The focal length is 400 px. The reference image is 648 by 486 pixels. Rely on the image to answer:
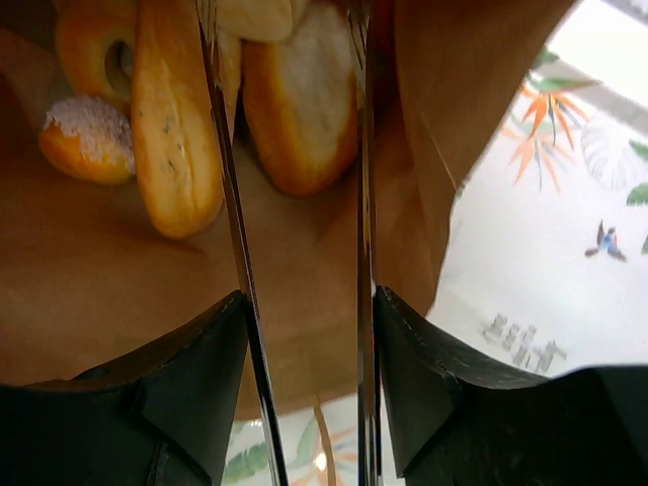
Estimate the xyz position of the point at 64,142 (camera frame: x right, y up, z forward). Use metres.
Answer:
(-0.154, 0.061, 0.233)

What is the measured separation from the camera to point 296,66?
0.813 feet

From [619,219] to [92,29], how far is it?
391 mm

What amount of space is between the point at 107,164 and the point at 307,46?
0.468 ft

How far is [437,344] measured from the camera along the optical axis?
0.299ft

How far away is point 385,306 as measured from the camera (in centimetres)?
12.3

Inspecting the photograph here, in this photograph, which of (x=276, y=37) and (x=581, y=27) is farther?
(x=581, y=27)

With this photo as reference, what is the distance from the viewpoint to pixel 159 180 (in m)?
0.25

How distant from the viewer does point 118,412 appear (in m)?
0.06

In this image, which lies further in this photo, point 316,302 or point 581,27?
point 581,27

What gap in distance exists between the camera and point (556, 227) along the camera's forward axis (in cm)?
30.3

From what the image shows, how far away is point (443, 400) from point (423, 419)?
19mm

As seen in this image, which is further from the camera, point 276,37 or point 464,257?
point 464,257

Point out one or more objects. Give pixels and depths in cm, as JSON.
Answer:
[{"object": "bagel", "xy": [86, 46], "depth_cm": 24.9}, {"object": "loaf", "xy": [305, 111], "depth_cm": 25.5}]

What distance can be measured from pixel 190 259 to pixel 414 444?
0.735 feet

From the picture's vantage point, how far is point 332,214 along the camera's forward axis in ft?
0.96

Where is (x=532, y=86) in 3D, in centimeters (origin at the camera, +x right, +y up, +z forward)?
(17.2, 13.3, 33.0)

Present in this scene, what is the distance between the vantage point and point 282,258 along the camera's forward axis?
0.28 meters
